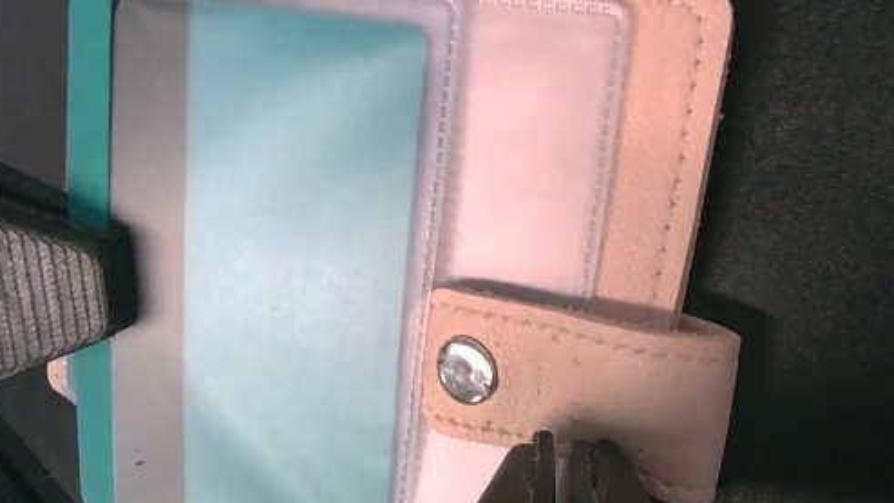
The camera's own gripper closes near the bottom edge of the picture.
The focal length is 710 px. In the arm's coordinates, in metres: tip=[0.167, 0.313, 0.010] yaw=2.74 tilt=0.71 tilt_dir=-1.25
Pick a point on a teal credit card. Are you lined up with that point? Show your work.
Teal credit card: pixel (248, 132)
Where the gripper would land, going straight down: (565, 480)
Gap right in the image: about -0.043 m
Gap up in the image: about 0.049 m
Image right, in the arm's axes = (cos(yaw), sin(yaw)) = (cos(2.74), sin(2.74)) = (-0.920, 0.391)
Image up, in the arm's axes = (-sin(yaw), cos(yaw)) = (-0.391, -0.920)
Move = gap right * image right + gap up * image up = -0.043 * (-0.920, 0.391) + 0.049 * (-0.391, -0.920) = (0.020, -0.062) m
Goal = tip + move = (0.167, 0.313) + (0.020, -0.062) = (0.187, 0.251) m
Length of the move = sqrt(0.020^2 + (-0.062)^2) = 0.065 m
Lined up (within 0.02 m)? 0.065 >= 0.02, so no
